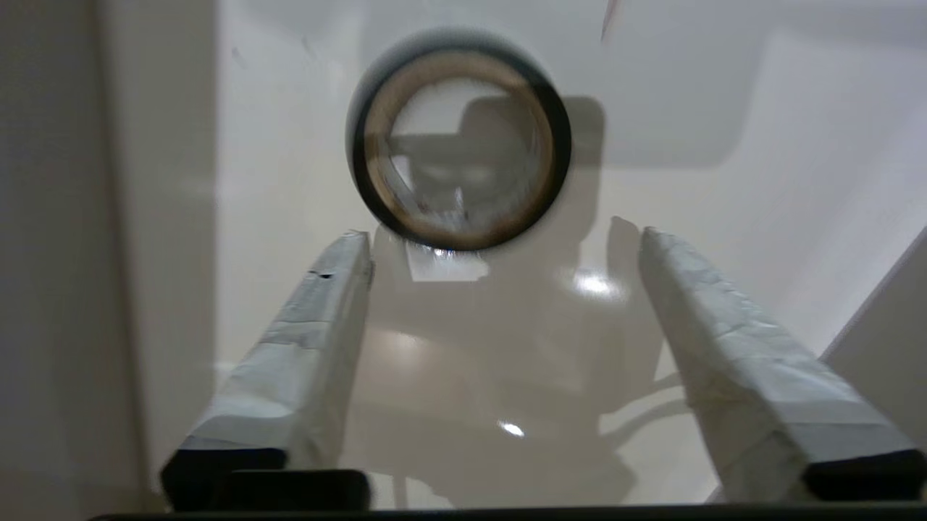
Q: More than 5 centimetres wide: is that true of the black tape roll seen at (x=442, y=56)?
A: Yes.
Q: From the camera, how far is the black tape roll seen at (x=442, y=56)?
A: Approximately 14.1 centimetres.
